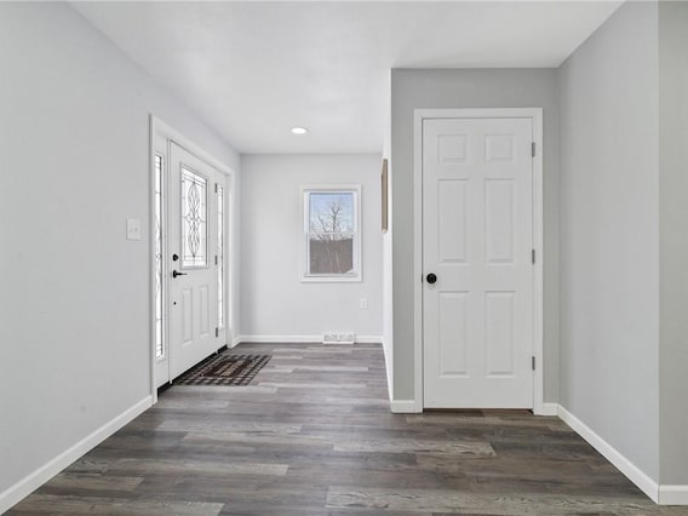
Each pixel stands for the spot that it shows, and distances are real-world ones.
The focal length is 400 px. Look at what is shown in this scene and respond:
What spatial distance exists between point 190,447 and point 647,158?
9.24 feet

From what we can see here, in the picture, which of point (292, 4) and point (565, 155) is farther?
point (565, 155)

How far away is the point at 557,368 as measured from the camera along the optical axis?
2677 mm

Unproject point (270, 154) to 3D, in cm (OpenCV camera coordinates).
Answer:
(-91, -129, 499)

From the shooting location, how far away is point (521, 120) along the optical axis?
272 cm

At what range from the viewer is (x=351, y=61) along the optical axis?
2.63 meters

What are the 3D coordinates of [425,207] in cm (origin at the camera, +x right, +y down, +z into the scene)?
(57, -35, 276)

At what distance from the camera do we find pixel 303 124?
387 centimetres

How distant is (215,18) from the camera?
2.19 metres

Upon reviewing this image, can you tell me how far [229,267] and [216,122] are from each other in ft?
5.32

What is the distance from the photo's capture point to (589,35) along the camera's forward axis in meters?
2.29

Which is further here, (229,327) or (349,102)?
(229,327)

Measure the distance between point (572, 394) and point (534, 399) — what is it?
0.27 meters

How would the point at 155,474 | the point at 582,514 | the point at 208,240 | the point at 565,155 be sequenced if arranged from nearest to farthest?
the point at 582,514 < the point at 155,474 < the point at 565,155 < the point at 208,240

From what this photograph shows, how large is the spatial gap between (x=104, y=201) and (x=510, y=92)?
2.73 meters

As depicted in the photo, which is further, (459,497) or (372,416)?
(372,416)

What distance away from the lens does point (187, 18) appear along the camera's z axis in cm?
220

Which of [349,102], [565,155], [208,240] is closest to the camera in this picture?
[565,155]

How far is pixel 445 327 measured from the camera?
109 inches

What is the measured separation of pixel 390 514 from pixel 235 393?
5.99 feet

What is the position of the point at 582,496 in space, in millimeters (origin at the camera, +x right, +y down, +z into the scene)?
(1091, 1091, 1784)

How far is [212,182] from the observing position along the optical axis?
14.0 feet

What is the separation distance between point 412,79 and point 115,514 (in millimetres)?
2937
